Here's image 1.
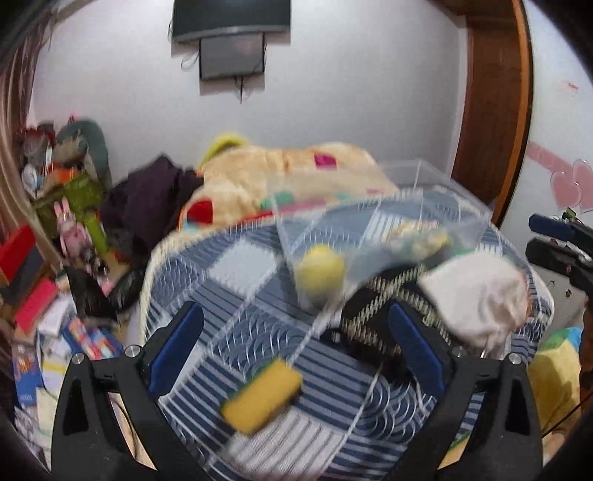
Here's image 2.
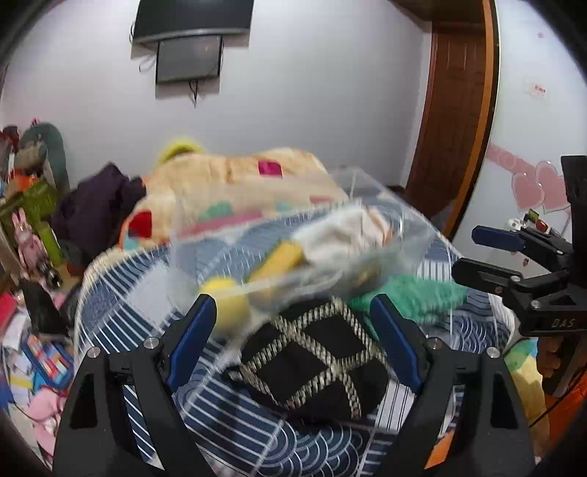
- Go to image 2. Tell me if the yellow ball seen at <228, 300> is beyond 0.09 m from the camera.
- yes
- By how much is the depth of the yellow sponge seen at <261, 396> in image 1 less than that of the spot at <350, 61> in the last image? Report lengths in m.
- 1.19 m
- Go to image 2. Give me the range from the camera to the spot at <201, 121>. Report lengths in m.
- ~1.23 m
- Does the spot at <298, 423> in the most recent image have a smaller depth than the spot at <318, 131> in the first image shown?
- yes
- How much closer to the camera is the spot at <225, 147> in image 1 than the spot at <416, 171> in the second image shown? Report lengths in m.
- 0.67 m
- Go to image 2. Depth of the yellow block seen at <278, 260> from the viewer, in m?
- ~0.22 m
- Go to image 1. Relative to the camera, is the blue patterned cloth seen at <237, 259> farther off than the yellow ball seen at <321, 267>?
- yes
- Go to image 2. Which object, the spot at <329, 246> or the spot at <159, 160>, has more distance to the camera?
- the spot at <159, 160>
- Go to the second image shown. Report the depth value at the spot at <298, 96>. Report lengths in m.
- ~1.37 m
